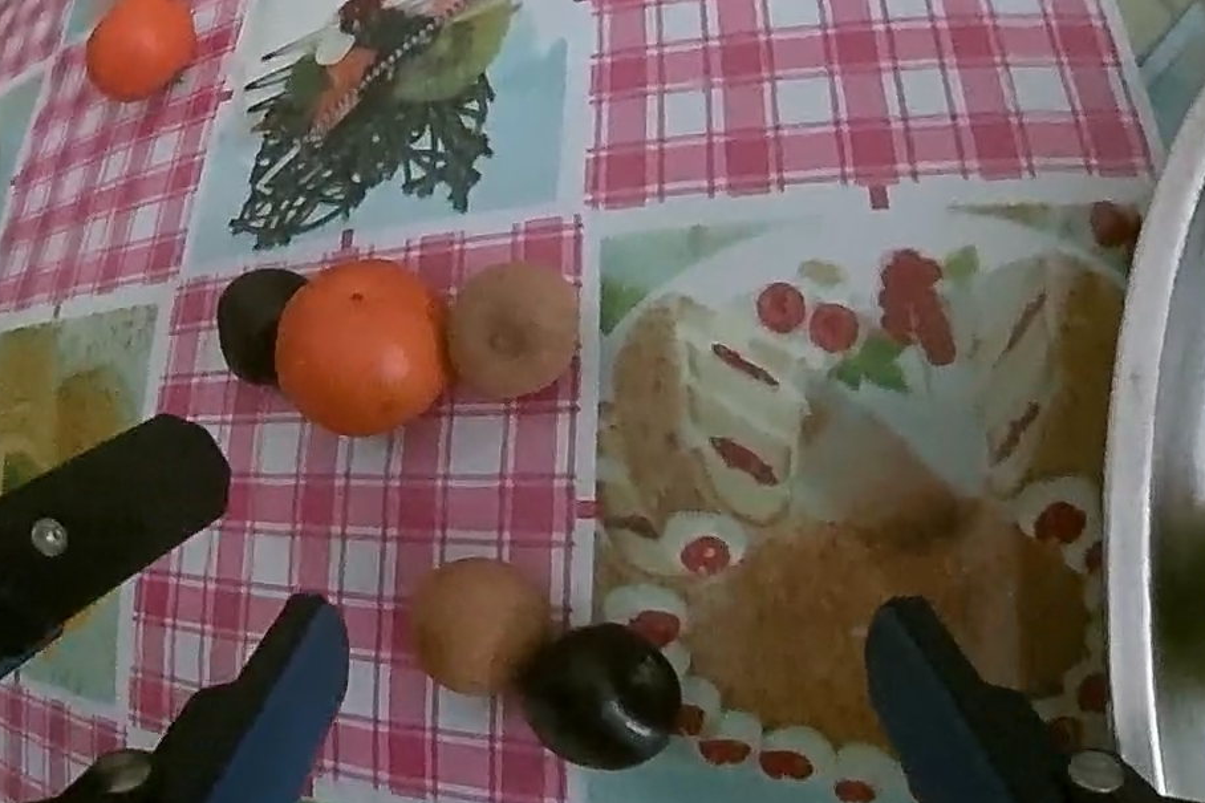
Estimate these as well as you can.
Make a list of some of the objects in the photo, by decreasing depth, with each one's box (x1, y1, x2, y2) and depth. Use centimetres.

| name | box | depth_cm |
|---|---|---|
| black round fruit | [216, 267, 307, 386] | 16.8 |
| brown round fruit | [447, 261, 580, 400] | 14.2 |
| brown round fruit | [409, 557, 551, 695] | 13.0 |
| black round fruit | [515, 622, 682, 770] | 12.1 |

